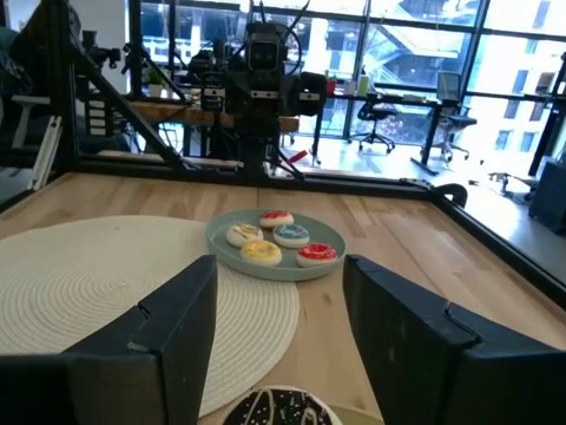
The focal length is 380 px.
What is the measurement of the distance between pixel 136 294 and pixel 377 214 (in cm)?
44.6

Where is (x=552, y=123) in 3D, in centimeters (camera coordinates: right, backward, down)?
(255.1, -383.1, -84.7)

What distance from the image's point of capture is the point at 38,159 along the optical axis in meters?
0.641

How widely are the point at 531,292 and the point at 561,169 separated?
3.171 m

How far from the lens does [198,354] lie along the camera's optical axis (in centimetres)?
8.0

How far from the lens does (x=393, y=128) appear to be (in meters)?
4.392

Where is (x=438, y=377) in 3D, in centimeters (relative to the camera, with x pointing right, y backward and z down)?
(2.6, -6.7, 2.8)

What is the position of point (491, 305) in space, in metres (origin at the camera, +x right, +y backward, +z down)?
(0.235, -0.452, 0.105)

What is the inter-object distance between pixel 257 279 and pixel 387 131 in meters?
4.251

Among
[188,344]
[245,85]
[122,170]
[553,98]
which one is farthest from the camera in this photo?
[553,98]

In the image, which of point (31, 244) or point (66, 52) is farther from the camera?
point (66, 52)

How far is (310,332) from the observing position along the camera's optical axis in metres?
0.366

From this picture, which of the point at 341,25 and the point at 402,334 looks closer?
the point at 402,334

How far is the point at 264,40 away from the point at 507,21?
4.603 m

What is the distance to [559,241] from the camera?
2.953 metres

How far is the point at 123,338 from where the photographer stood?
0.059m

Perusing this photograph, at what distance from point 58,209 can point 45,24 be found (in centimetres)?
32.5

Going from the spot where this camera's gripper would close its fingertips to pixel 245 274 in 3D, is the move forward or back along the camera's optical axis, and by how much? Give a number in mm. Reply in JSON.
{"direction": "forward", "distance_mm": 336}

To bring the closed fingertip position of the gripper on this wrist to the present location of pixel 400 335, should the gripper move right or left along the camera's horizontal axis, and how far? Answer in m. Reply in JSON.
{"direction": "right", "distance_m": 0.022}

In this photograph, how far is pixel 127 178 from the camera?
71.9 centimetres

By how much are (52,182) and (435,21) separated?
14.484ft

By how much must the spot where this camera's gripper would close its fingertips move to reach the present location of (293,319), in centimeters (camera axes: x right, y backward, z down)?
(0.8, -27.1, 8.7)

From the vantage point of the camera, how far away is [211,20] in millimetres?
3593

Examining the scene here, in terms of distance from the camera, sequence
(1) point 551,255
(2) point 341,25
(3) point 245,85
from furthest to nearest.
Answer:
(2) point 341,25 > (1) point 551,255 > (3) point 245,85

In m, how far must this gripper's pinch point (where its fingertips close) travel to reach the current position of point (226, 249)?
0.382

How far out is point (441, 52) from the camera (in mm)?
4196

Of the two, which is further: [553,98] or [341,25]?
[341,25]
